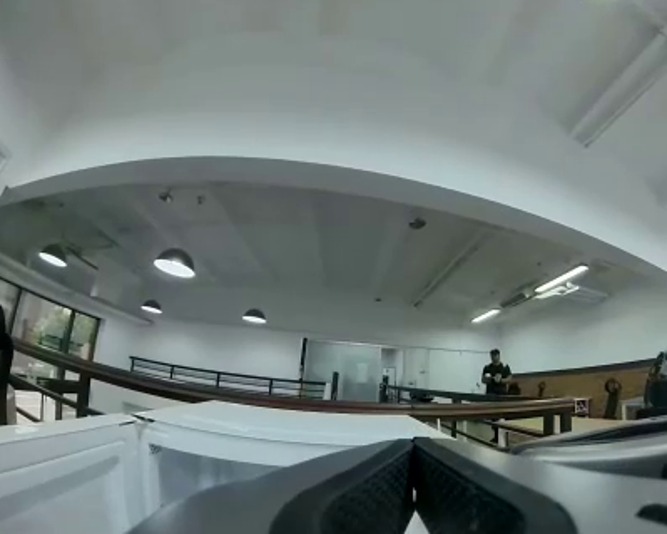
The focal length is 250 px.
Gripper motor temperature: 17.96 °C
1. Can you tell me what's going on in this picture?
A dark two-fingered gripper reaches over a white appliance-like object in a large room with white walls, railings and hanging lamps, while a person in dark clothes stands in the background.
2. How far is the point at pixel 201,431 to point 510,168? In m, please. Tell me briefly.
roughly 2.00 m
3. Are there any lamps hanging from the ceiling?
Yes, there are.
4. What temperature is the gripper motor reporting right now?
17.96 °C
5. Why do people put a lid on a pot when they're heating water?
A lid traps heat and steam, so the water boils sooner.
